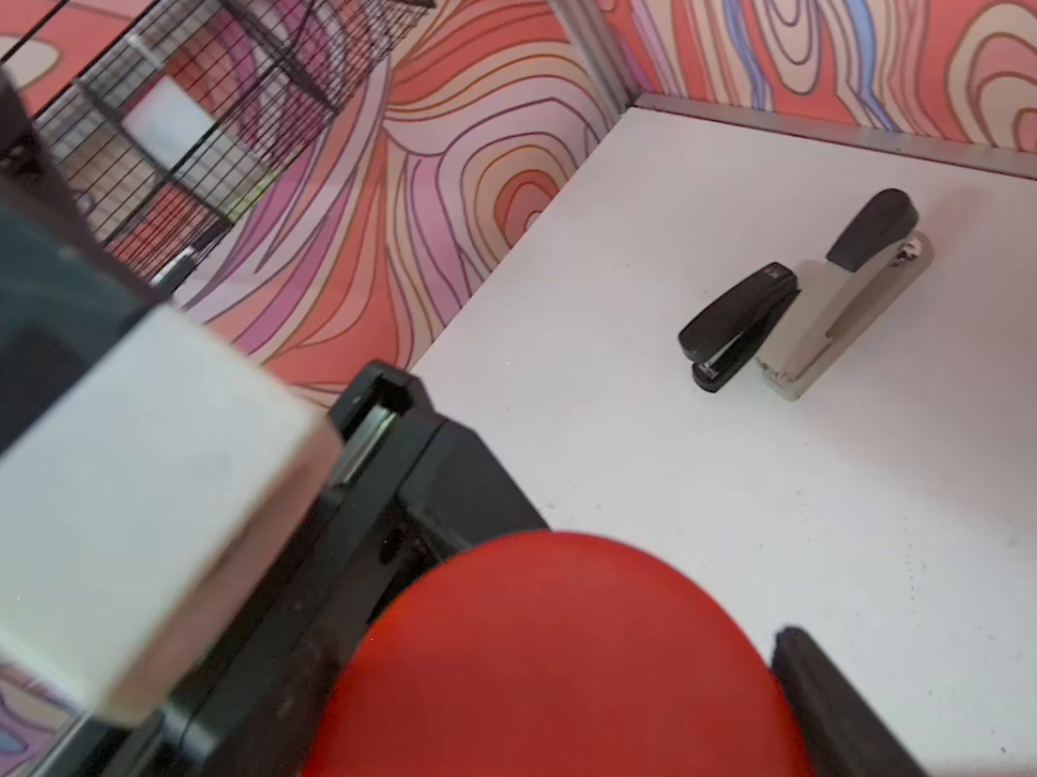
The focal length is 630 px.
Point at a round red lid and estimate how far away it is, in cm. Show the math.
Pixel: (553, 720)
Endpoints: (328, 700), (785, 700)
Span in pixels = 785 - 328 = 457 px
Actual span ~ 5.7 cm
Depth = focal length * actual span / span in pixels = 630 * 5.7 / 457 = 7.9 cm
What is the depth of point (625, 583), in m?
0.084
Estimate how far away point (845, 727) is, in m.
0.073
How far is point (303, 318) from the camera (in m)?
0.698
